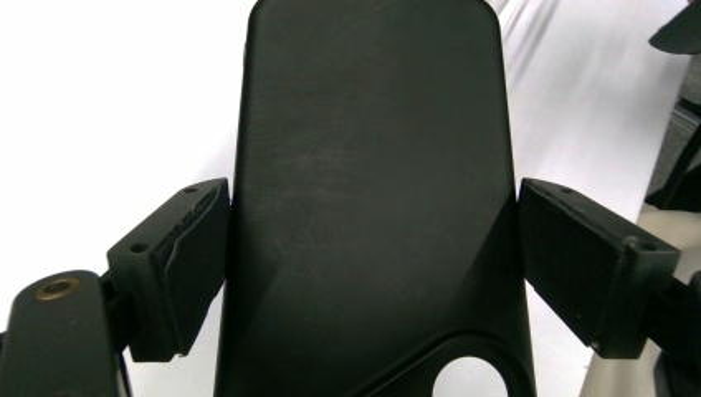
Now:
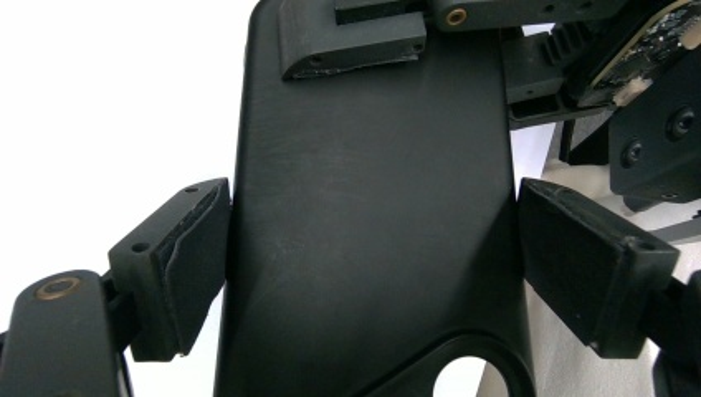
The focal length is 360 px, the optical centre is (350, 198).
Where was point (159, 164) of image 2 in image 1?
hidden
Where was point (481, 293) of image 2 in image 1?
moved
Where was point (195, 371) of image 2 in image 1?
hidden
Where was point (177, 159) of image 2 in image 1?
hidden
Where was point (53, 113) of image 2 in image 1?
[192, 124]
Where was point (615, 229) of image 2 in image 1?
on the gripper
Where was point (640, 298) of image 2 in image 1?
on the gripper
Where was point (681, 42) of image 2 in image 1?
out of view
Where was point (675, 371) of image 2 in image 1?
on the gripper
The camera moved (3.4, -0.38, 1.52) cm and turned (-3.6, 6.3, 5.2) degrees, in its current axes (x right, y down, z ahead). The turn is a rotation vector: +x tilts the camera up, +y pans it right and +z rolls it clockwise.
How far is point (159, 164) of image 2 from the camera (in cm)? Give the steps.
Same point in image 1: hidden, so can't triangulate
Estimated depth ≈ 19.6 cm
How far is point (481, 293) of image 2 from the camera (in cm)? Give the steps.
Same point in image 1: it moved, so can't triangulate
Estimated depth ≈ 8.6 cm
